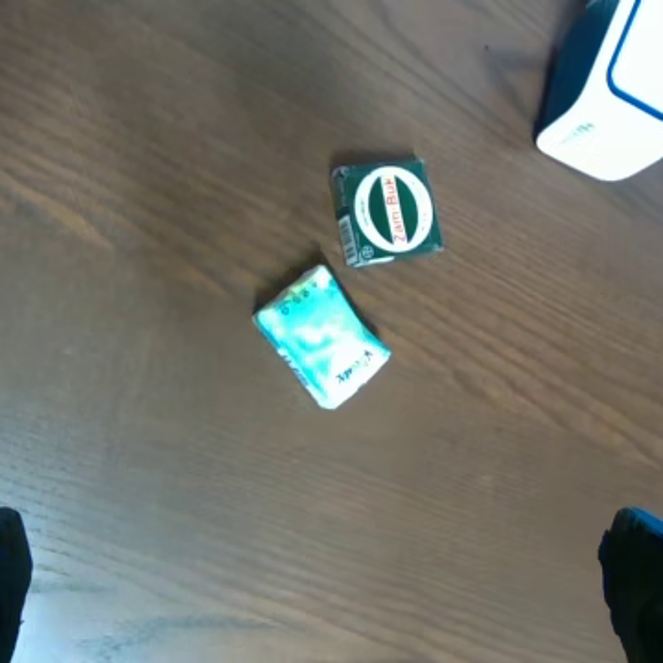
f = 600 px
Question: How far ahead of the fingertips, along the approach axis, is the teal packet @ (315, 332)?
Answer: 253 millimetres.

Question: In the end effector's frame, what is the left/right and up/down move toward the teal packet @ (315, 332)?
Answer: 3 millimetres right, 86 millimetres down.

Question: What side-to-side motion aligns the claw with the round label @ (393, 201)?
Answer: 54 millimetres right.

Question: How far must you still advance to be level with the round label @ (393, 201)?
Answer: 320 millimetres.

